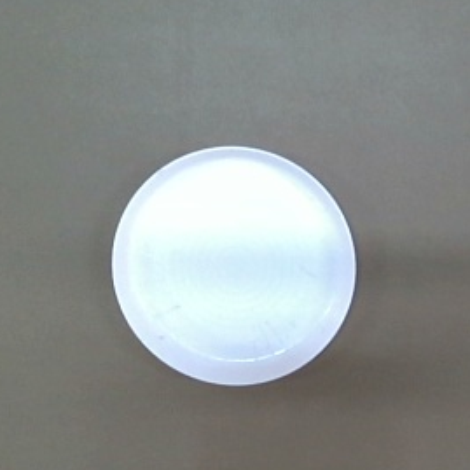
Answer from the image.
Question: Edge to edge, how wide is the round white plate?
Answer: approx. 18.5 cm

